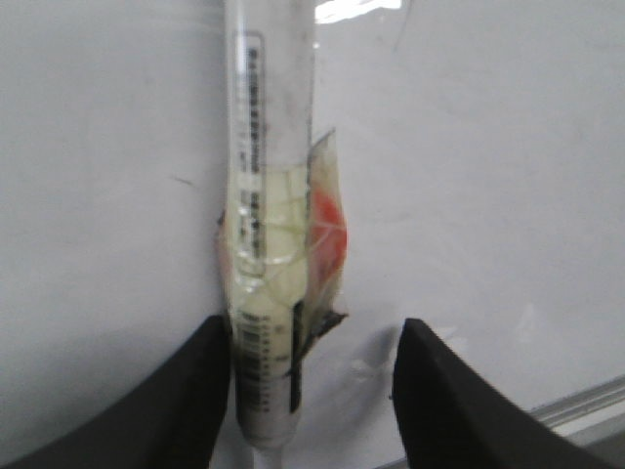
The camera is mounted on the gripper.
[request] Report the depth value at the spot at pixel (594, 217).
[reply] 13.7 cm
[request] between the spot at pixel (360, 191) and the taped marker at pixel (269, 245) which is further from camera
[reply] The spot at pixel (360, 191)
[request] Find the depth of the spot at pixel (304, 267).
[reply] 9.3 cm
[request] Tell me how far it is between the taped marker at pixel (269, 245) and the spot at pixel (75, 117).
[reply] 5.1 cm
